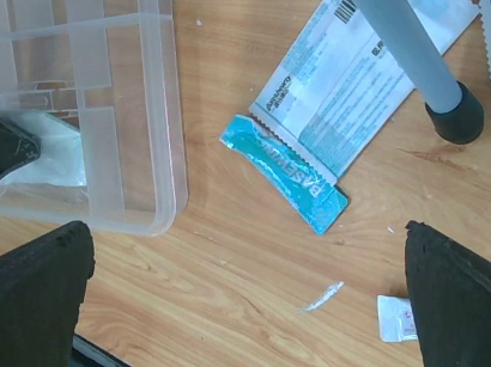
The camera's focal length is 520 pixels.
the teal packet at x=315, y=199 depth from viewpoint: 25.9 centimetres.
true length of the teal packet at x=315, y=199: 7.4 centimetres.
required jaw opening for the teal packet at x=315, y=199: 2.0 centimetres.
